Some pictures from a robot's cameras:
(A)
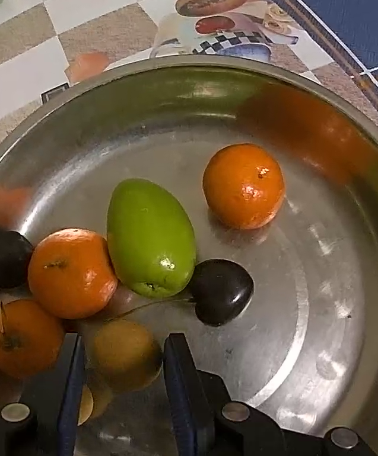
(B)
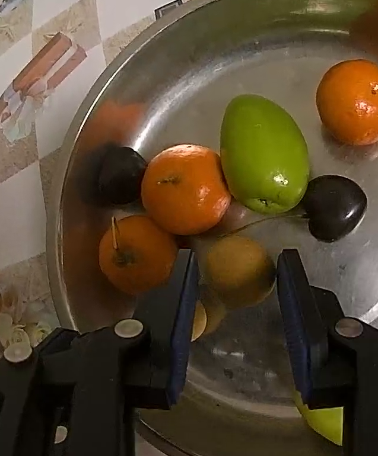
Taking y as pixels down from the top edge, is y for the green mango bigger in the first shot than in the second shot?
yes
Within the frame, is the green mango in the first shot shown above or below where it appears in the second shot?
below
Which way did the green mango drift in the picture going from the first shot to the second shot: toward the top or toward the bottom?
toward the top
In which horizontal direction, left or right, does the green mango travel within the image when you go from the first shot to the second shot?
right
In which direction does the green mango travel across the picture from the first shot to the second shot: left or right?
right
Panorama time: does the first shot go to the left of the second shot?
no
